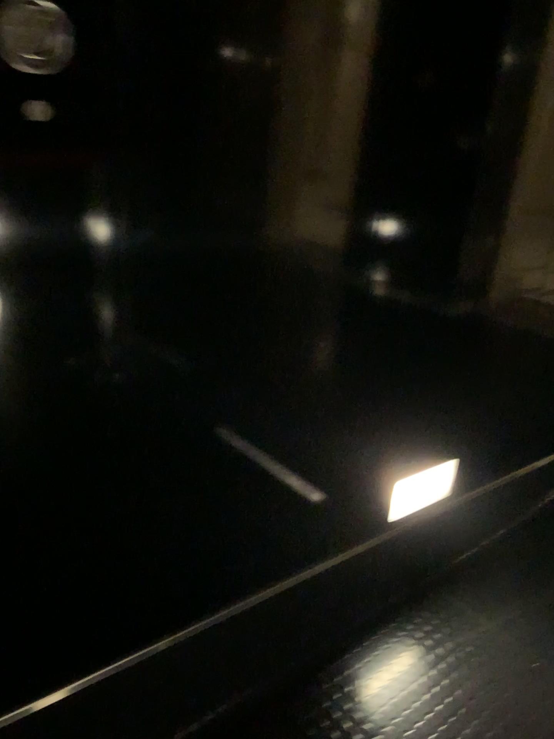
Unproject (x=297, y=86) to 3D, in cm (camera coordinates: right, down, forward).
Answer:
(3, -42, 93)

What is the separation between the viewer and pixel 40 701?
100cm

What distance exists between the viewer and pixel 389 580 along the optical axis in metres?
1.66

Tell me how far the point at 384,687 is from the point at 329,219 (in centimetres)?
106

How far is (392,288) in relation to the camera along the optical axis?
1.25 metres

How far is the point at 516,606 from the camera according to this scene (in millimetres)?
1684

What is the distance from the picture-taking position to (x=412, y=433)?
150 centimetres

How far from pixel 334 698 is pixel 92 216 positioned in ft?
3.80

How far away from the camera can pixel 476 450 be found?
177 centimetres

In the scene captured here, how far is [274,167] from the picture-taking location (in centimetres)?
95

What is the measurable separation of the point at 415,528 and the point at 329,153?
1100 millimetres

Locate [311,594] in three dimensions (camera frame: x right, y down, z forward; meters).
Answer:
(0.08, 0.55, 1.44)

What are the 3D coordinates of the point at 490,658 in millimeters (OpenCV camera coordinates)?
(529, 731, 1505)

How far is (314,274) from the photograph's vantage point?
1082 mm

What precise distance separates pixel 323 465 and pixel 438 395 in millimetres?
402

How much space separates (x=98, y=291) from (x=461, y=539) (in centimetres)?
149

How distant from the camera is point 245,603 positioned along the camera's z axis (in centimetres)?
128
